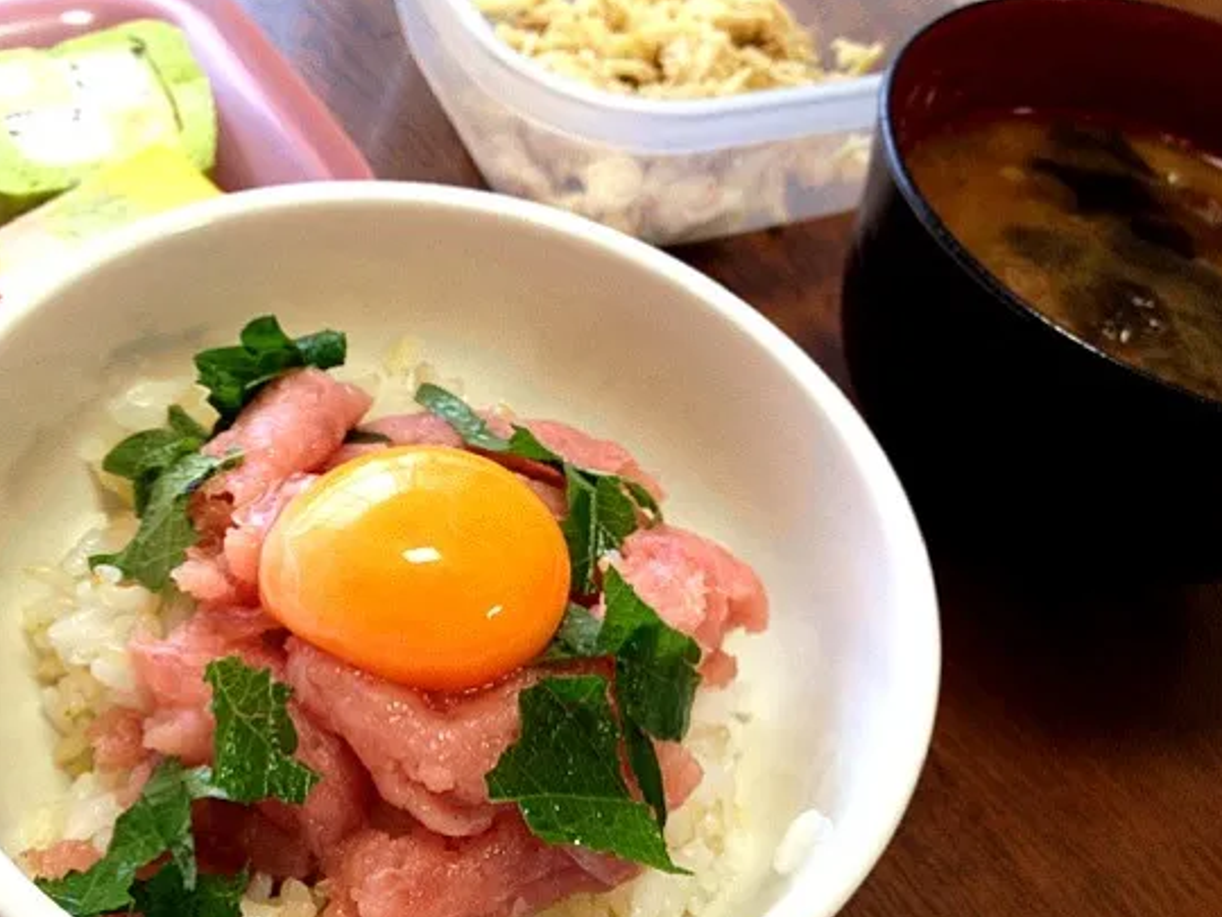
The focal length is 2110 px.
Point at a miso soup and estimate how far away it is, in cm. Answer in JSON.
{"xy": [1103, 236], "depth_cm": 34.7}
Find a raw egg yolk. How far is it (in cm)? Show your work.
Position in the image: (419, 567)
Edge pixels: (261, 553), (569, 583)
Apparent size = √((569 − 261)² + (583 − 553)²) = 309 px
Actual size ≈ 4.0 cm
Depth = focal length × actual size ÷ apparent size = 2110 × 4.0 ÷ 309 = 27.3 cm
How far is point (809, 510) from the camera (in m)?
0.310
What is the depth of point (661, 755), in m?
0.281
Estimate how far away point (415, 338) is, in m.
0.336
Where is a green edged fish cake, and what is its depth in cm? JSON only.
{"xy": [73, 112], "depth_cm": 37.5}
